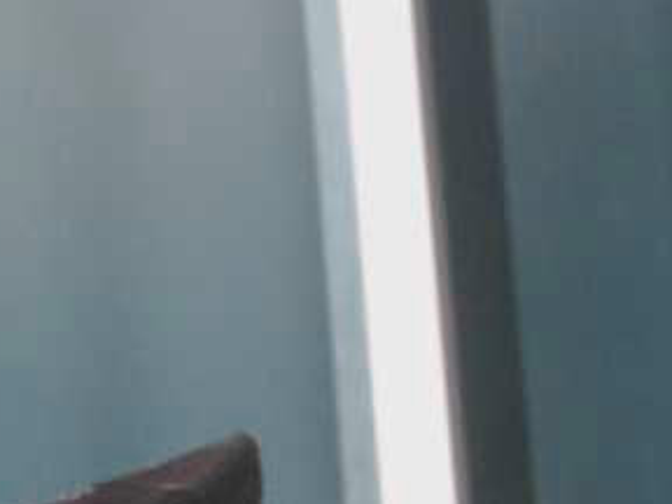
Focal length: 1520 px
What's the distance to point (101, 22) from the camera position?
39.0 cm.
What's the camera's distance to point (523, 355)?
35.9 cm.
What is the depth value of point (68, 38)?
39.1 cm.
Please report the distance between the lens and point (101, 73).
38.8 cm.
How far from point (68, 38) is point (523, 355)?
13.8 cm.
How far is point (101, 22) located from point (157, 353)?
8.5 cm.
Tell me the distance from the camera to point (269, 162).
37.7 cm.
What's the range from the camera to point (3, 19)?
39.4 cm.
